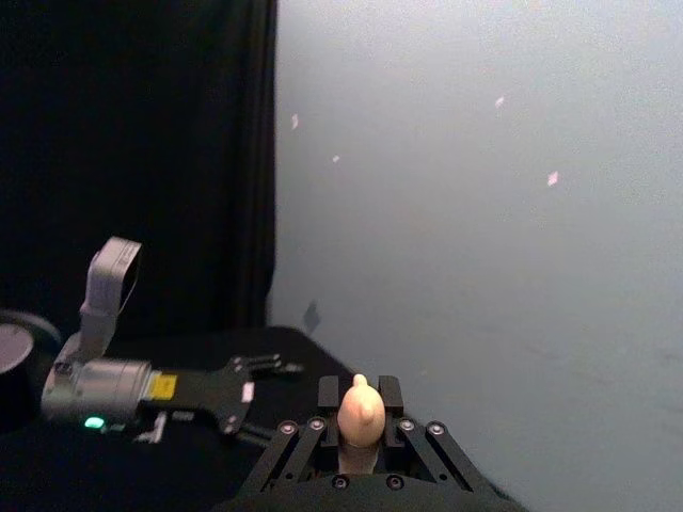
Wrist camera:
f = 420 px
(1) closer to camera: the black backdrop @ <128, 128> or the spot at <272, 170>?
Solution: The black backdrop @ <128, 128> is closer to the camera.
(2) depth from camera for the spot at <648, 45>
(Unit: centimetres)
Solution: The camera is 35.0 centimetres from the spot at <648, 45>.
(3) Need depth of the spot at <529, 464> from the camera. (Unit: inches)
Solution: It's 18.2 inches away.
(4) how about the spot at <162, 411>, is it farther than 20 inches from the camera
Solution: No
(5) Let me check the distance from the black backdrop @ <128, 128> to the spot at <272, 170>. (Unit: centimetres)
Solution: That's roughly 31.3 centimetres.
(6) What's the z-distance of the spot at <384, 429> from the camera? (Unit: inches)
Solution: Its depth is about 5.5 inches.
